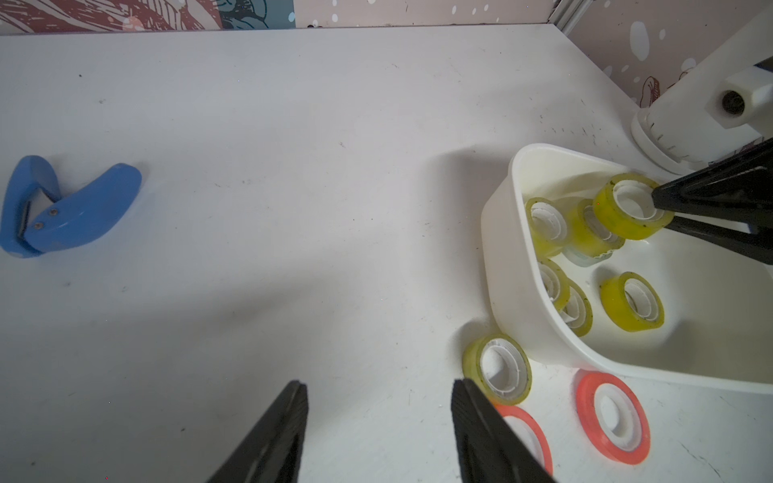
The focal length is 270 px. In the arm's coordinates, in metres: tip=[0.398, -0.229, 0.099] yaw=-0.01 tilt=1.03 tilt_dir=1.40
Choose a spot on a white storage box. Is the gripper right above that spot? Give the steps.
White storage box: pixel (683, 351)
Going straight down, the gripper lands at: (345, 397)
Offset right in the picture: about 0.311 m
Offset up in the picture: about 0.037 m
Picture right, in the arm's axes = (cos(yaw), sin(yaw)) = (cos(-0.01), sin(-0.01)) = (1.000, -0.010)
Picture up, in the arm's axes = (-sin(yaw), cos(yaw)) = (0.010, 1.000)
Move = offset right * picture right + offset up * picture up = 0.311 * (1.000, -0.010) + 0.037 * (0.010, 1.000) = (0.311, 0.034) m
New position = tip + move = (0.398, -0.229) + (0.311, 0.034) = (0.709, -0.195) m
Distance to move = sqrt(0.311^2 + 0.034^2) = 0.313 m
Lined up (within 0.02 m)? 0.313 >= 0.02, so no
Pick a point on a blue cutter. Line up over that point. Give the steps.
Blue cutter: pixel (81, 217)
Going straight down, the gripper lands at: (345, 397)
Offset right in the picture: about -0.162 m
Offset up in the picture: about 0.083 m
Picture right, in the arm's axes = (cos(yaw), sin(yaw)) = (cos(-0.01), sin(-0.01)) = (1.000, -0.010)
Picture up, in the arm's axes = (-sin(yaw), cos(yaw)) = (0.010, 1.000)
Move = offset right * picture right + offset up * picture up = -0.162 * (1.000, -0.010) + 0.083 * (0.010, 1.000) = (-0.161, 0.085) m
New position = tip + move = (0.398, -0.229) + (-0.161, 0.085) = (0.237, -0.144) m
Distance to move = sqrt((-0.161)^2 + 0.085^2) = 0.182 m
Lined up before the move (within 0.02 m)? 0.182 >= 0.02, so no
